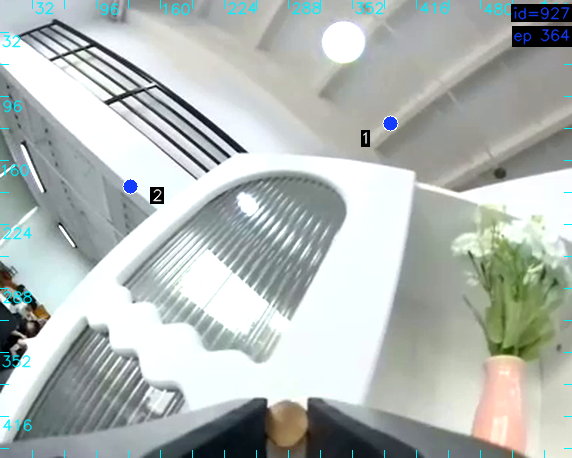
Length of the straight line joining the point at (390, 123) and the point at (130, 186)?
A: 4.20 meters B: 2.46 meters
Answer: A
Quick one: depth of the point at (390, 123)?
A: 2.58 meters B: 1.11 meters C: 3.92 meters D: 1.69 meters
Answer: C
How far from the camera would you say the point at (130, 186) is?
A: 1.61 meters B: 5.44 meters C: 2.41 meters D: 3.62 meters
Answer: A
